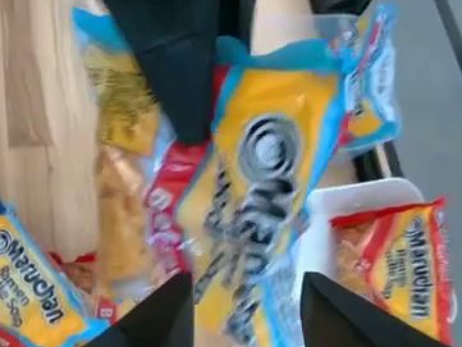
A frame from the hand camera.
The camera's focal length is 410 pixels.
The gripper's remaining advance to be level with the red-edged Maruchan packet seen at <390, 238> is 0.241 meters.
To be in line with the red-edged Maruchan packet seen at <390, 238>, the fingertips should slide 0.150 meters to the right.
